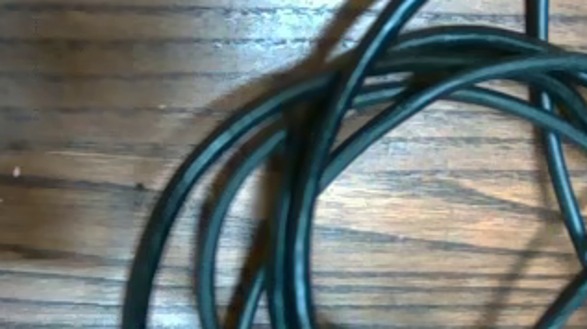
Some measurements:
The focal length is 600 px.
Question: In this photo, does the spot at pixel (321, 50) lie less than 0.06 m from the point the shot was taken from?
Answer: no

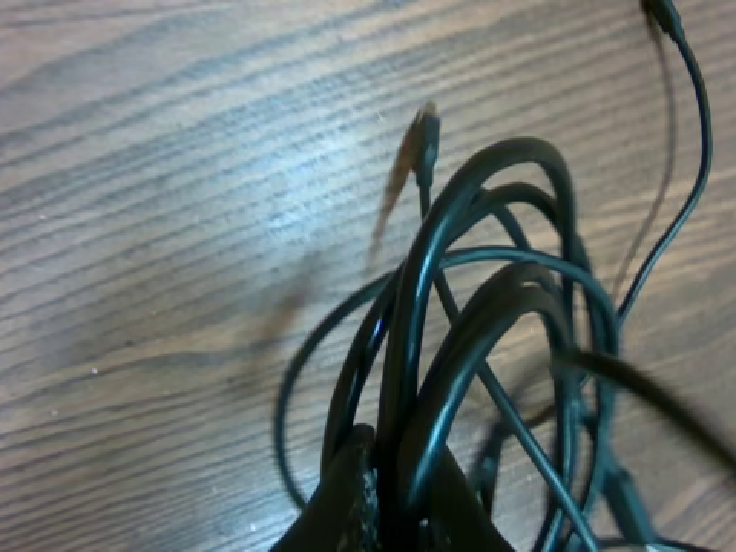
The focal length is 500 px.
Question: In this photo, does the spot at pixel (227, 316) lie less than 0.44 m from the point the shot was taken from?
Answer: yes

